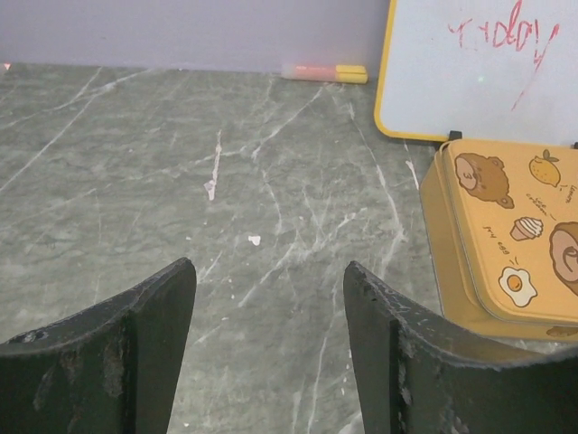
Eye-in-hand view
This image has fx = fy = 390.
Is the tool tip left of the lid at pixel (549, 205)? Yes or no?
yes
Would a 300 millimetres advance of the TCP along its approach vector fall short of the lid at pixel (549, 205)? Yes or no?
no
